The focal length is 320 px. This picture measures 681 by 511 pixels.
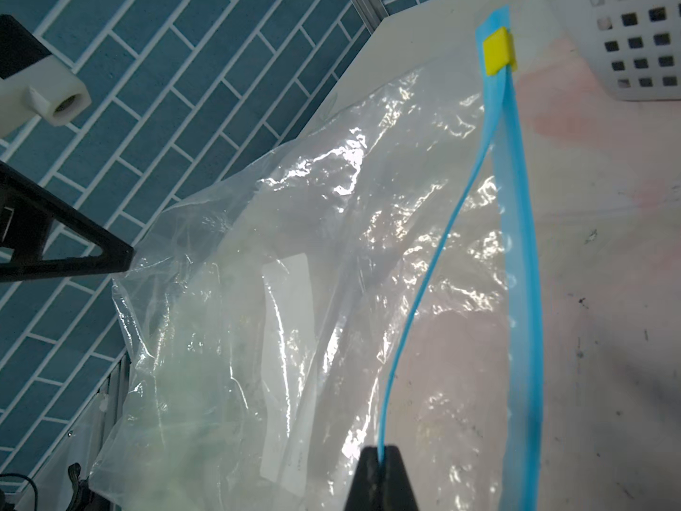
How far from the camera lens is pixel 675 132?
15.8 centimetres

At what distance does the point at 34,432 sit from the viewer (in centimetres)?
57.5

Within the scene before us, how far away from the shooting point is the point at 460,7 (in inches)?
16.03

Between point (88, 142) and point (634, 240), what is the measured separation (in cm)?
62.7

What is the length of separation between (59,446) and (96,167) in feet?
1.497

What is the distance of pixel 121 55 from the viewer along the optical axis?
0.497m

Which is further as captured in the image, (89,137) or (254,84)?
(254,84)

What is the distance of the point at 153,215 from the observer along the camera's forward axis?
22.30 inches

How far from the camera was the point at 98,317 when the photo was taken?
0.570 m

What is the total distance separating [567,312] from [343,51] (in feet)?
2.057

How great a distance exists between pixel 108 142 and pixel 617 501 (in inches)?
25.26

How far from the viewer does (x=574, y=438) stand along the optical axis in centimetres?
12.3

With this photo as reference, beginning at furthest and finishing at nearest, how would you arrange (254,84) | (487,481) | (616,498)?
1. (254,84)
2. (487,481)
3. (616,498)

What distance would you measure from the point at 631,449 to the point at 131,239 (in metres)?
0.642

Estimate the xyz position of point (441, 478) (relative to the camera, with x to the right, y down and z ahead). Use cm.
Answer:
(5.2, 10.7, 15.2)

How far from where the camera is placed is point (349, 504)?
6.9 cm

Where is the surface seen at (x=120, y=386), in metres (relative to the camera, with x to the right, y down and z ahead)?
(-0.345, 0.196, 0.541)

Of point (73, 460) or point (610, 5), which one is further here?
point (73, 460)

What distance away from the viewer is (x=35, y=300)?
0.527 meters

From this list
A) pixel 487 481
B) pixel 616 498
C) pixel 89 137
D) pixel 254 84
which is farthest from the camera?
pixel 254 84

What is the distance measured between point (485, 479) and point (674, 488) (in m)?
0.069

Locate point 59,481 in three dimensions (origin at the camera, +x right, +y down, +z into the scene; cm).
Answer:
(-41.9, 31.9, 51.2)
